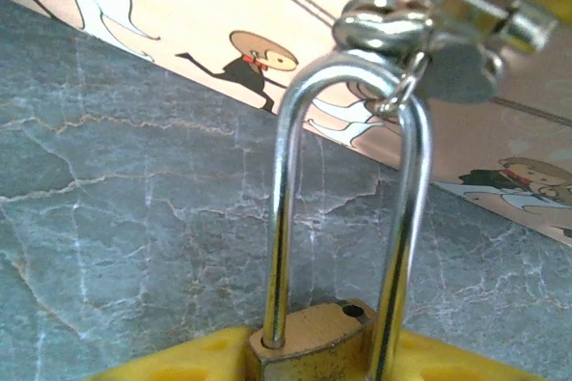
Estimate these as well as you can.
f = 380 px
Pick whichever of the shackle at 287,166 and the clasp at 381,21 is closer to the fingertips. the shackle
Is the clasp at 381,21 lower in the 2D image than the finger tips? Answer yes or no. no
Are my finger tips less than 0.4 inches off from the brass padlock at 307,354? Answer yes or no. no
